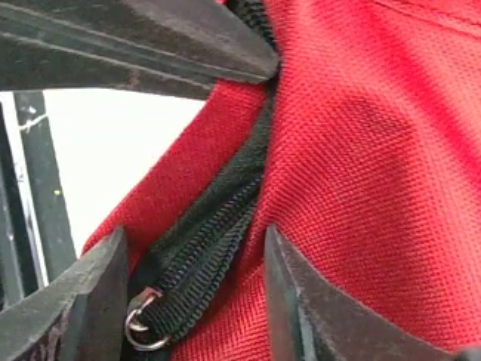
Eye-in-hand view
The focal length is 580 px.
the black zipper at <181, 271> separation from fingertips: 1.7 centimetres
